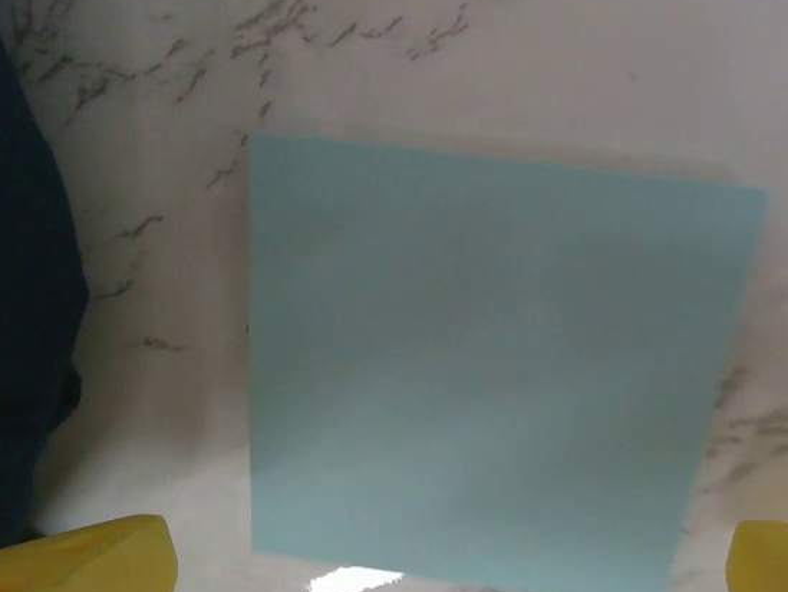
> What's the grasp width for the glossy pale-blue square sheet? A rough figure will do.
For the glossy pale-blue square sheet, the width is 8 cm.
